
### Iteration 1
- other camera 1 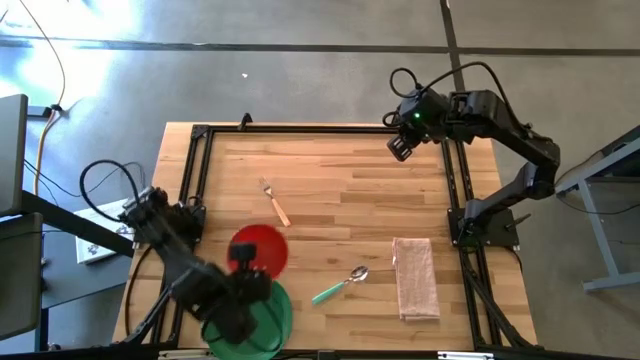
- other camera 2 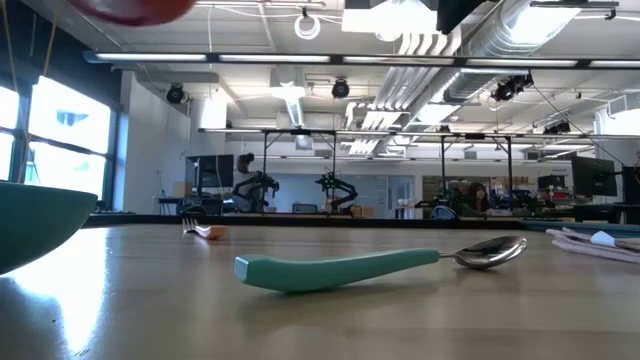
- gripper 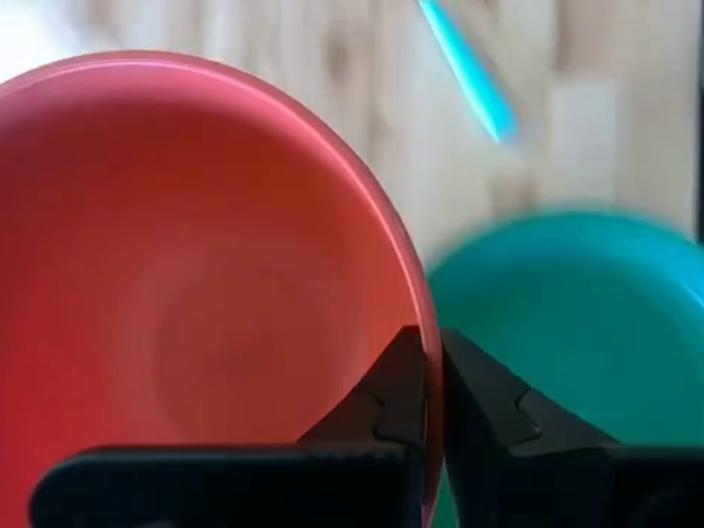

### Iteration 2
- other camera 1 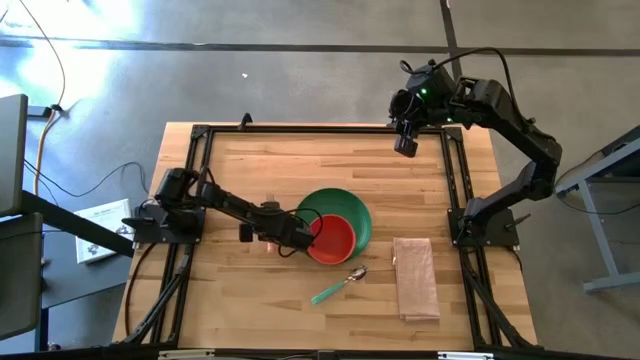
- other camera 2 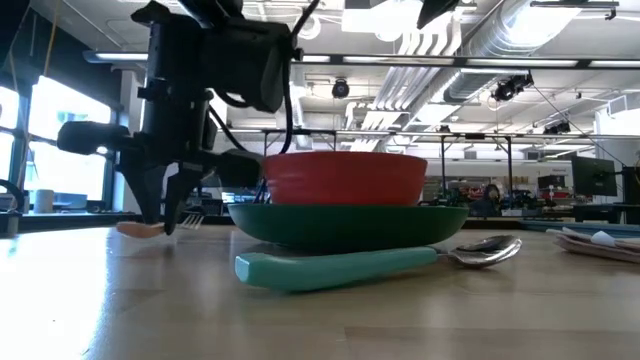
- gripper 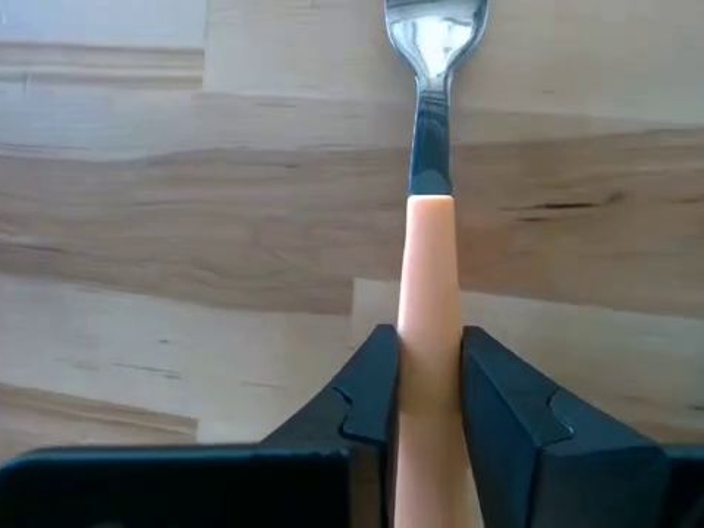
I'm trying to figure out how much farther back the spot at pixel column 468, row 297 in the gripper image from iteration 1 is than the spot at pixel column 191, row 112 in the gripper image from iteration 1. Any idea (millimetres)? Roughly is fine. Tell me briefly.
202 mm more distance.
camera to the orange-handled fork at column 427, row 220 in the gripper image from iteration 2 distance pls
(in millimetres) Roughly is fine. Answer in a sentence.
The depth is 99 mm.
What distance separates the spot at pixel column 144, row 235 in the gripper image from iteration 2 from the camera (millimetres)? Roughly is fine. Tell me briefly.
Roughly 136 mm from the viewpoint.
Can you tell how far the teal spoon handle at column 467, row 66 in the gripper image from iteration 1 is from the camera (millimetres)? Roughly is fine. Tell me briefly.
320 mm, roughly.
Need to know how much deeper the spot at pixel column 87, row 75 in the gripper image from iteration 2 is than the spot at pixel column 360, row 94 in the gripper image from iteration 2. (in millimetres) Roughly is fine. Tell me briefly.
Close to 21 mm.
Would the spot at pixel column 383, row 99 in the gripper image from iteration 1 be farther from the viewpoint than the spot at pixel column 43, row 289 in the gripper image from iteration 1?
Yes
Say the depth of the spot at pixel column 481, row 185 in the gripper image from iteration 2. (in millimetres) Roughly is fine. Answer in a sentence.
It's 112 mm away.
